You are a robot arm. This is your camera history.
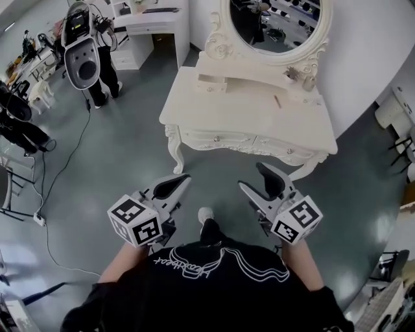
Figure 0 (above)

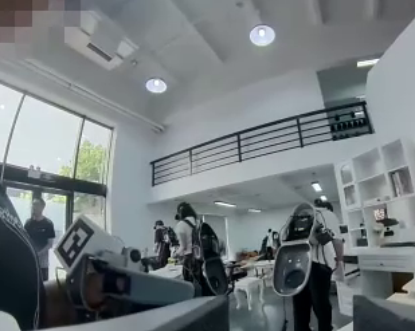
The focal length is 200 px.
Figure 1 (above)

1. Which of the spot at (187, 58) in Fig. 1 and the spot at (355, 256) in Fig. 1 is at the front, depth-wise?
the spot at (355, 256) in Fig. 1
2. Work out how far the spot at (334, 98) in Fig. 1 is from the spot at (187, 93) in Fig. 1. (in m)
4.13 m
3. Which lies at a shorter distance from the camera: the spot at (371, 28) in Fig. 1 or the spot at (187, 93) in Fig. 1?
the spot at (371, 28) in Fig. 1
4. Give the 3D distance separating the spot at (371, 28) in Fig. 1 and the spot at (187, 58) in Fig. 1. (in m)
4.69 m
